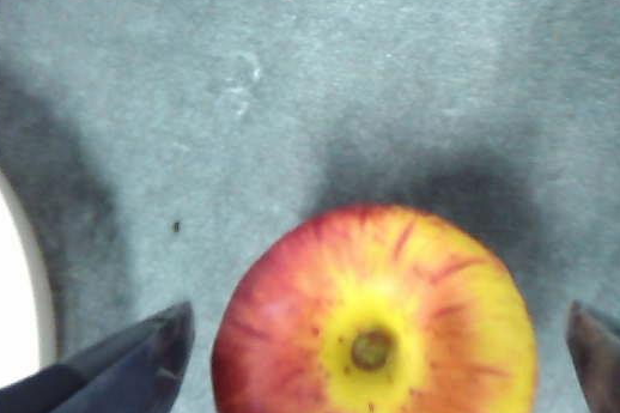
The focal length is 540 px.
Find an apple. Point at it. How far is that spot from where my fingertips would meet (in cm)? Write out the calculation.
Where the fingertips would meet: at (383, 315), depth ≈ 13.4 cm
Apple: at (376, 338), depth ≈ 10.5 cm
Ahead = object depth − fingertip depth = 10.5 − 13.4 = -2.9 cm
Right of the fingertips ≈ -0.1 cm
Down from the fingertips ≈ -0.1 cm
Straight-line distance = √(ahead² + right² + down²) = √((-2.9)² + (-0.1)² + (-0.1)²) = 2.9 cm
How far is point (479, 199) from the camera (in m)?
0.166
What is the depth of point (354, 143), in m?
0.172
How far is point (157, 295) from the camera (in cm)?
17.4
